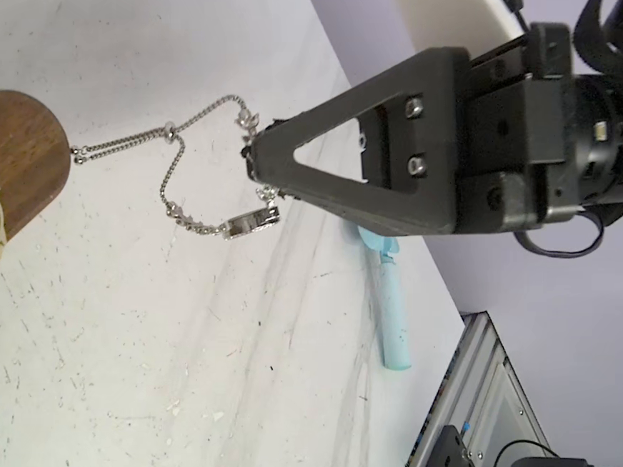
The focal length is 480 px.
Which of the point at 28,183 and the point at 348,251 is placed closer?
the point at 28,183

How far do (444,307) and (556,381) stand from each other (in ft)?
0.75

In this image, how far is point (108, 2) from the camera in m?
0.36

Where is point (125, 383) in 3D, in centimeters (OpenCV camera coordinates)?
(-11.8, 8.8, 28.4)

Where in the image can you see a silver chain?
[170,133]

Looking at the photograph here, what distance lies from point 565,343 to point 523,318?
59mm

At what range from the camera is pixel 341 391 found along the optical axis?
1.458ft

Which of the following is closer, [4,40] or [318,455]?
[4,40]

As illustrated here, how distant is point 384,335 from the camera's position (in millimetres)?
511

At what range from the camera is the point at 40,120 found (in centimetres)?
20.2

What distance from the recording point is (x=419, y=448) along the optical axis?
522 millimetres

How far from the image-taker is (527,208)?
0.599 ft

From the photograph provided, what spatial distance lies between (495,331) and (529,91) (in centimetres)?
62.4

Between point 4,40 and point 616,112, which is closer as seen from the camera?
point 616,112

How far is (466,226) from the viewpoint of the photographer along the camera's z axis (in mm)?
195

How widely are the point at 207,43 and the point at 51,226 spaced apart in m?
0.23

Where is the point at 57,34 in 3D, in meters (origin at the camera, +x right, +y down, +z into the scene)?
(-0.176, -0.129, 0.316)

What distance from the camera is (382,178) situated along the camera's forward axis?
217 millimetres
